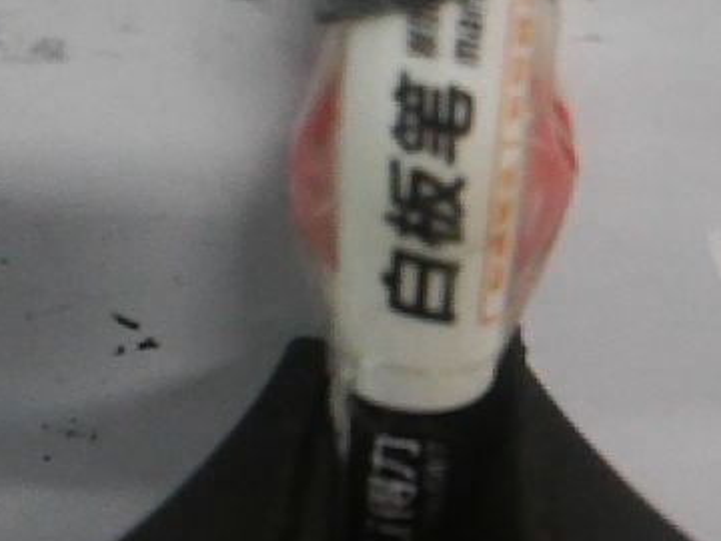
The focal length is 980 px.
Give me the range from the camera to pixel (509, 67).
I'd say 80 mm.
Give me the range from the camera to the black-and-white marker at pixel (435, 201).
Looks like 83 mm.
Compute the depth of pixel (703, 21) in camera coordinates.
The camera is 100 mm from pixel (703, 21).
